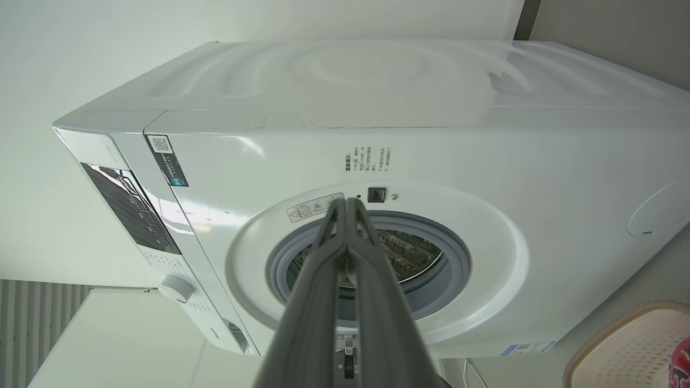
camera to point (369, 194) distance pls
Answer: 33.0 cm
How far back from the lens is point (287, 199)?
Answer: 31.3 cm
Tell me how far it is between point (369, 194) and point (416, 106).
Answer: 11.5 cm
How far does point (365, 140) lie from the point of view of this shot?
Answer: 26.2 cm
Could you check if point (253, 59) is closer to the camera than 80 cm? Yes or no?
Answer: yes
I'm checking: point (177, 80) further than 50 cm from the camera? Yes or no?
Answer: no
